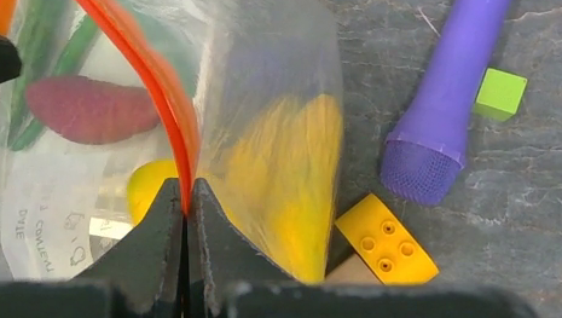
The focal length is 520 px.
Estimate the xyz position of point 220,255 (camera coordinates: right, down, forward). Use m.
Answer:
(-0.011, 0.017, 0.091)

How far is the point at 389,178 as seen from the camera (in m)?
0.350

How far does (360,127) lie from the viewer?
389 millimetres

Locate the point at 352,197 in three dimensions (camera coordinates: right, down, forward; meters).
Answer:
(0.048, 0.027, 0.382)

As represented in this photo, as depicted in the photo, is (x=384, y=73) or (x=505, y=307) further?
(x=384, y=73)

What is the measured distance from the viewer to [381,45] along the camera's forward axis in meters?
0.396

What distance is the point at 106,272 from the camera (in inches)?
3.17

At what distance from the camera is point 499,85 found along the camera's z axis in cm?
35.7

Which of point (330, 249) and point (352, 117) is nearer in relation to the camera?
point (330, 249)

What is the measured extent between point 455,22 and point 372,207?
0.135 m

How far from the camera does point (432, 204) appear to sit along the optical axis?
377 millimetres

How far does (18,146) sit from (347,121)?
26.3cm

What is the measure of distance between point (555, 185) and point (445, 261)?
0.279ft

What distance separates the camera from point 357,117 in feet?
1.281

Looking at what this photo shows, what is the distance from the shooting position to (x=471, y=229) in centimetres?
37.2

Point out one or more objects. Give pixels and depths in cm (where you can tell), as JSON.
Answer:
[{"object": "zip-top bag", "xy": [251, 30]}, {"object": "long purple cylinder", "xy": [468, 65], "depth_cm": 35.2}, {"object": "purple-red sweet potato", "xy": [92, 109]}]

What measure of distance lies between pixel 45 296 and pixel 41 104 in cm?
15.5
